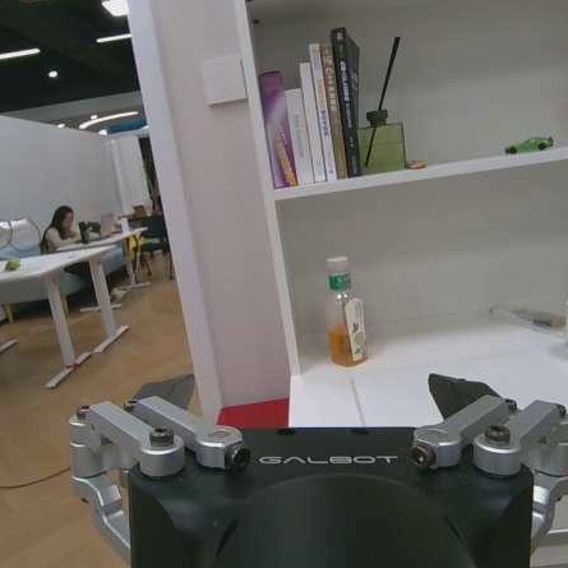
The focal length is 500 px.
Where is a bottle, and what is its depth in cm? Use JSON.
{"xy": [342, 309], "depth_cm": 92.6}
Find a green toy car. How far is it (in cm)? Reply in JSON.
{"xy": [535, 143], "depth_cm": 92.1}
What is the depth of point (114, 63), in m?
5.883
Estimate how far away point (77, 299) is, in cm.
535.3
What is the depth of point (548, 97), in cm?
105.7
